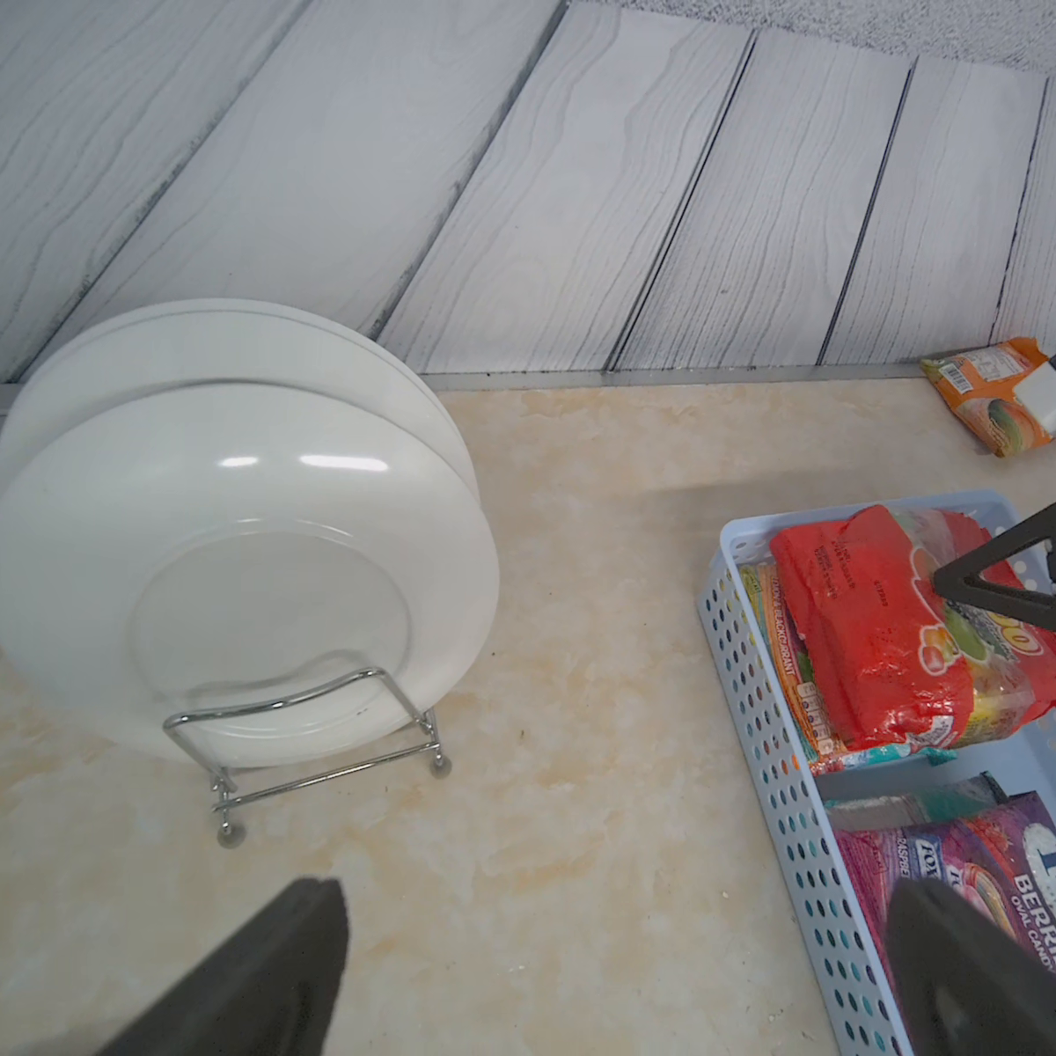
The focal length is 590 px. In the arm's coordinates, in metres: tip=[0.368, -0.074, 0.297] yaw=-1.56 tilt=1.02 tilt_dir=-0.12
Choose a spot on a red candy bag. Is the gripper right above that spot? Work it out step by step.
Red candy bag: pixel (934, 672)
Where the gripper would land: (499, 927)
Gap right in the image: about 0.223 m
Gap up in the image: about 0.113 m
Image right, in the arm's axes = (cos(yaw), sin(yaw)) = (cos(-1.56), sin(-1.56)) = (0.011, -1.000)
Image up, in the arm's axes = (-sin(yaw), cos(yaw)) = (1.000, 0.011)
Move = gap right * image right + gap up * image up = 0.223 * (0.011, -1.000) + 0.113 * (1.000, 0.011) = (0.115, -0.222) m
New position = tip + move = (0.368, -0.074) + (0.115, -0.222) = (0.483, -0.296) m
Length of the move = sqrt(0.115^2 + (-0.222)^2) = 0.250 m
Lined up (within 0.02 m)? 0.250 >= 0.02, so no
